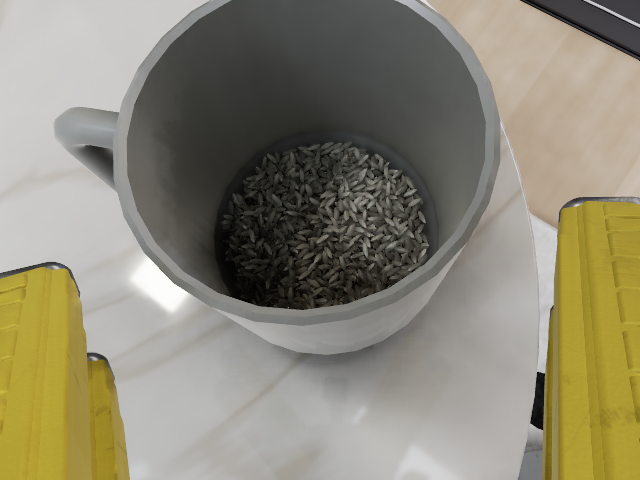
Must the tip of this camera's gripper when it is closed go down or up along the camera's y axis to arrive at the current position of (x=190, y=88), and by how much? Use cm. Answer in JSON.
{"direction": "up", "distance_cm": 6.8}

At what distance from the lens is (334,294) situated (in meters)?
0.238

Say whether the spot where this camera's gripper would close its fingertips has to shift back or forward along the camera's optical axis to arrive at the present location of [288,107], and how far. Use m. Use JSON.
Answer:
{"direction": "forward", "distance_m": 0.087}

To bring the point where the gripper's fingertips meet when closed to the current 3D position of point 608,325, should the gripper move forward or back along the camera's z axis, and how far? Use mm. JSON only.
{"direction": "back", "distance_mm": 58}

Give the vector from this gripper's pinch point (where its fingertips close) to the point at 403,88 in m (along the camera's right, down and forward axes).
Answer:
(0.031, -0.073, 0.054)

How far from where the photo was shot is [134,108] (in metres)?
0.158

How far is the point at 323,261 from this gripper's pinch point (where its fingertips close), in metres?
0.097

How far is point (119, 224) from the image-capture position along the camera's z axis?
0.278 m

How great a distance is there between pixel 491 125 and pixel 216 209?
0.455ft

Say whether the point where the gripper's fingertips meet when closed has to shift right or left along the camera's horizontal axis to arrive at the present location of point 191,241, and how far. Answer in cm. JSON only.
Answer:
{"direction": "left", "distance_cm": 4.9}

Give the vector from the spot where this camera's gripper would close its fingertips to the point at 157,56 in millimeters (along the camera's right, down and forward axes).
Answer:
(-49, -71, 15)

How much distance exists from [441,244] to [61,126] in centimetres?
15.1

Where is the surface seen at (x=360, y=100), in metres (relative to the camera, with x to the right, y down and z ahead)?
(0.017, -0.059, 0.225)

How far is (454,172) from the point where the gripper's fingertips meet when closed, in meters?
0.079

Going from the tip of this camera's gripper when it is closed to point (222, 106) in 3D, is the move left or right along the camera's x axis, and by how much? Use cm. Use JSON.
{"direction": "left", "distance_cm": 3.7}

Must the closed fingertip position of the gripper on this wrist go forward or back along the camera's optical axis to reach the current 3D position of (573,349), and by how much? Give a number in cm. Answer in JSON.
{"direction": "back", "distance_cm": 6.0}

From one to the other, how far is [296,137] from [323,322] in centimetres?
14.2

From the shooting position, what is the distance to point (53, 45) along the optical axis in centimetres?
31.4

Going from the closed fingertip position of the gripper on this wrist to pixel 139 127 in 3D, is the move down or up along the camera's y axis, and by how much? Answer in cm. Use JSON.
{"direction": "up", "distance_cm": 5.0}

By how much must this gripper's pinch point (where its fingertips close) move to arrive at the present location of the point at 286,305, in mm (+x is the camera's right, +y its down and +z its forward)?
(-15, 13, 91)
